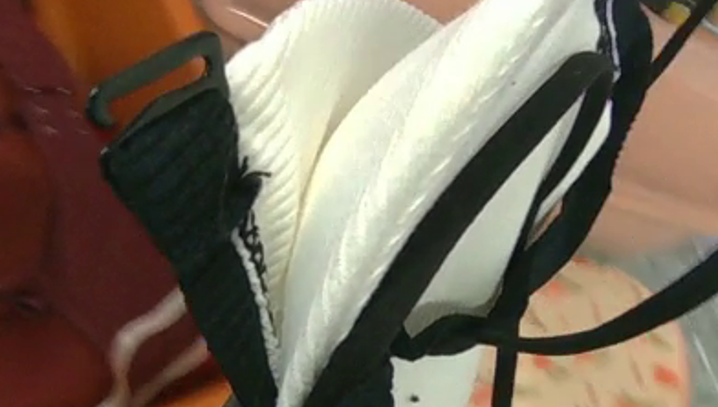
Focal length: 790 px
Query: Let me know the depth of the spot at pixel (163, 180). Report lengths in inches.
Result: 3.3 in
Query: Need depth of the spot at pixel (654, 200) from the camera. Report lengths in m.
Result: 0.558 m
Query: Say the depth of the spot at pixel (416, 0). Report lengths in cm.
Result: 43.5 cm
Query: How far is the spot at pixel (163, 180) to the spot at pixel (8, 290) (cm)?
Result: 32.3 cm
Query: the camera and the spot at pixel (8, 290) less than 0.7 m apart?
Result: yes
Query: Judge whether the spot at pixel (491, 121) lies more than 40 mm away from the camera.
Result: yes
